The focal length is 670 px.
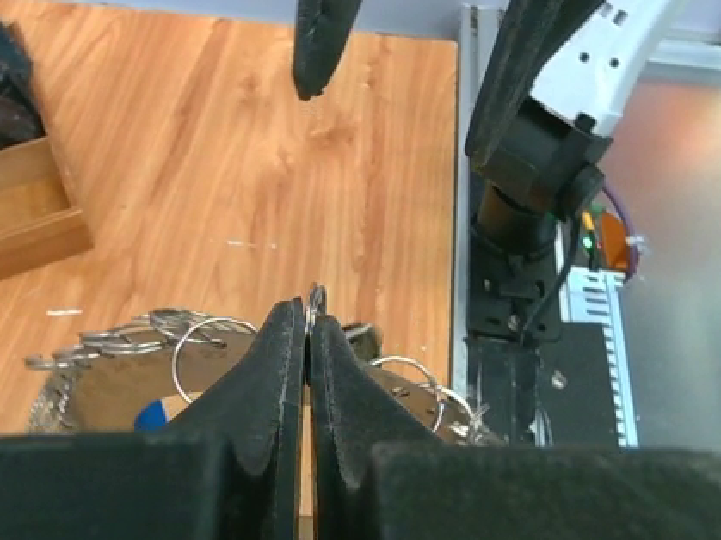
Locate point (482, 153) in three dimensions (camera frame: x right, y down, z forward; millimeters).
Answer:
(25, -24, 139)

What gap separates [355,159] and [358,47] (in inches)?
6.32

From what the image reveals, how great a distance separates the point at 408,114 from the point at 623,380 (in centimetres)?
30.7

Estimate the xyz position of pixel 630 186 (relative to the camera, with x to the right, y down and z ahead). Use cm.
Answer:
(24.2, -7.6, 62.0)

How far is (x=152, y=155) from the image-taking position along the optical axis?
0.595m

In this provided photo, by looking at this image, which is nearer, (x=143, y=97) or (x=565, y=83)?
(x=565, y=83)

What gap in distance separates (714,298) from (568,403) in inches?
6.53

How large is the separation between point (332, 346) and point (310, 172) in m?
0.495

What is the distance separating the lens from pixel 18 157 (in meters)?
0.532

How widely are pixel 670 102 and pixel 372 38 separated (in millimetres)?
308

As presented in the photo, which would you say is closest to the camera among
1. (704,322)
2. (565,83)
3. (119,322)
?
(565,83)

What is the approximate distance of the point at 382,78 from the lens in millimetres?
676

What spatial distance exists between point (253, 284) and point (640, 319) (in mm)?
305

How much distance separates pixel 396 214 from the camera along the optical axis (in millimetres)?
581

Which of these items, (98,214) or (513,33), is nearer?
(513,33)

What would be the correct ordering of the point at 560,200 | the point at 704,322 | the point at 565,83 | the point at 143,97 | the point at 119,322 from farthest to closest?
the point at 143,97, the point at 704,322, the point at 119,322, the point at 560,200, the point at 565,83

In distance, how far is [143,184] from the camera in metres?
0.576

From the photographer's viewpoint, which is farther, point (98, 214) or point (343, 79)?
point (343, 79)

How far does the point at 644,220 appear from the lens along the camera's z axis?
599 mm

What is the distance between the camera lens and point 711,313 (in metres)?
0.552

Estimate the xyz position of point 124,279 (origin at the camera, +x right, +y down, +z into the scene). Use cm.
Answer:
(-18.8, 0.7, 52.3)

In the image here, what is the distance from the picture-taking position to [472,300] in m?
0.533

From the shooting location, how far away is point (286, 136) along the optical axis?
24.43 inches
